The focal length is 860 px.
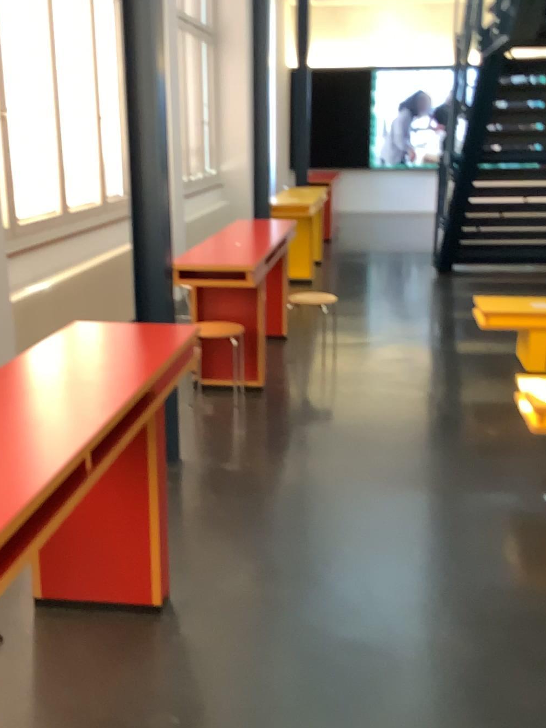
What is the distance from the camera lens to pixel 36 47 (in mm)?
4670

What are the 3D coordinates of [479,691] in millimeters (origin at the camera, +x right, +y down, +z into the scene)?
(613, 973, 2581)

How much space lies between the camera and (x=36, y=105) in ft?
15.4

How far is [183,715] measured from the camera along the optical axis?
247 cm

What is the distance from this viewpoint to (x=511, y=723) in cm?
244

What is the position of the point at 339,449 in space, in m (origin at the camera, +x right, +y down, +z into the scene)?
(0.35, 0.44, 4.51)

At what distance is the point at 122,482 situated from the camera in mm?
2904

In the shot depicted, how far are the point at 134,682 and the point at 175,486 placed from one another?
4.86 feet

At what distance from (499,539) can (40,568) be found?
1812 millimetres

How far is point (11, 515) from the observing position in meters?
1.74

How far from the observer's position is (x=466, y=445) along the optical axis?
4.54 metres

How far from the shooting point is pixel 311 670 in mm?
2676

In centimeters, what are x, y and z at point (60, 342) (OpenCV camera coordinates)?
(-72, -7, 293)

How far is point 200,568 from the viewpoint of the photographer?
3.32 meters
